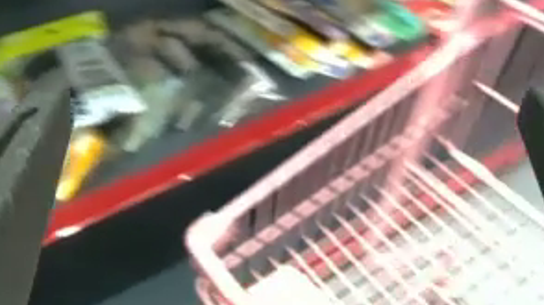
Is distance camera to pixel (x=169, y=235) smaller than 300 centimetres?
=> yes
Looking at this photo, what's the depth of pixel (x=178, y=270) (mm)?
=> roughly 1192 millimetres
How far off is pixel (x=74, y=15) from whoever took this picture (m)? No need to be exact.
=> roughly 0.99 metres
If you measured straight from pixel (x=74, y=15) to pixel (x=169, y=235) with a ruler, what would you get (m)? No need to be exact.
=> roughly 0.49 metres
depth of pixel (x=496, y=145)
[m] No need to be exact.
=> roughly 1.40 metres
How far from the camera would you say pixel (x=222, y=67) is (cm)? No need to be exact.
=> roughly 95 centimetres
